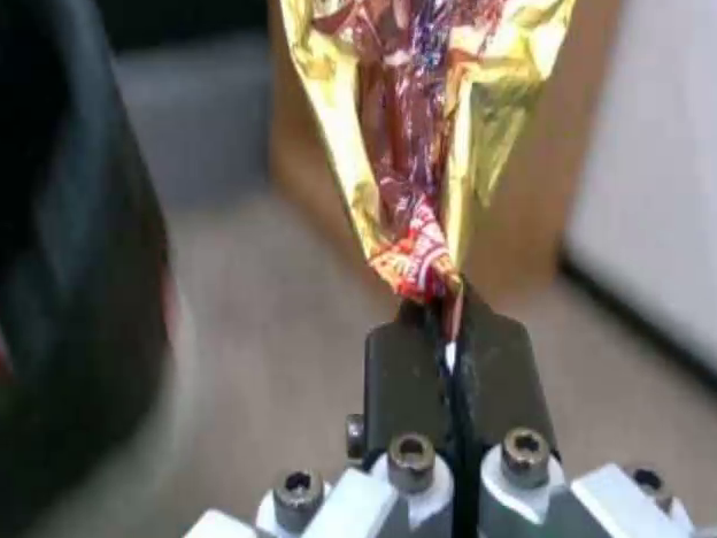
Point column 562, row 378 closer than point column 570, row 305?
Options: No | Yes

Yes

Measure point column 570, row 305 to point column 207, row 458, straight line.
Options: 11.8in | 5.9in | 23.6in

23.6in

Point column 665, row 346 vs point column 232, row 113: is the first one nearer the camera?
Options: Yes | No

Yes

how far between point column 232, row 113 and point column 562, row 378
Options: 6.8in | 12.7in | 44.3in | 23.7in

23.7in

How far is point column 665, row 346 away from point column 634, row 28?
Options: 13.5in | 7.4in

13.5in

